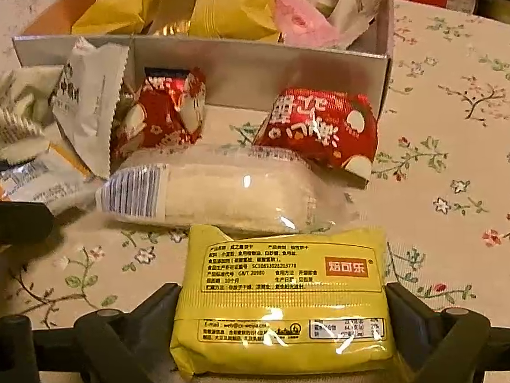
Which way would a fan aimed from the barcode label located at [135, 191] at the yellow snack packet located at [292, 303] push the air, left or right as seen by the camera?
right
Drawing a vertical divider line midway between the yellow snack packet located at [292, 303] and the barcode label located at [135, 191], which side of it is the barcode label located at [135, 191] on, right or left?
left
If a short strip of tape had to go all the way around its width, which is it more likely to reach around, the yellow snack packet located at [292, 303] or the barcode label located at [135, 191]?
the barcode label
If the camera's view of one object were obstructed by the other after lining them up, which would be getting obstructed, the red foil packet located at [331, 128] or the yellow snack packet located at [292, 303]?
the red foil packet
